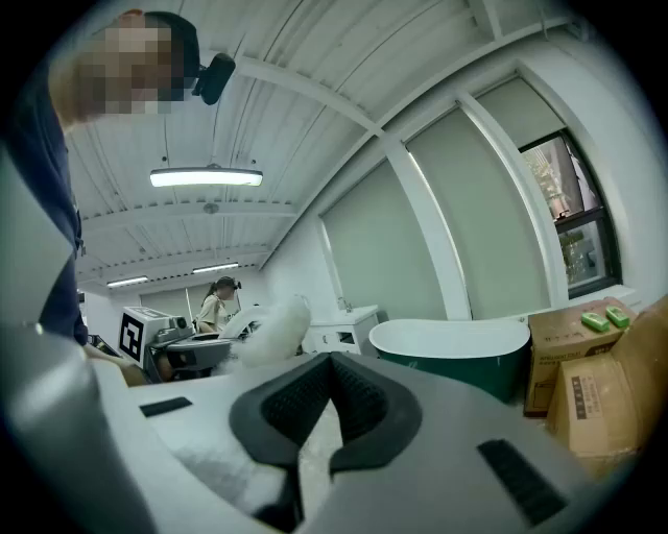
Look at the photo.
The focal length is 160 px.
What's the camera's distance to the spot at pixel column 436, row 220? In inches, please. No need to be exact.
50
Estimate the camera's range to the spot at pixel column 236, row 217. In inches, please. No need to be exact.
94
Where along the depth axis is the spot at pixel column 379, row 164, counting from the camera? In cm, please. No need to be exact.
172
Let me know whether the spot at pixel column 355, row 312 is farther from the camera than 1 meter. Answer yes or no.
Yes
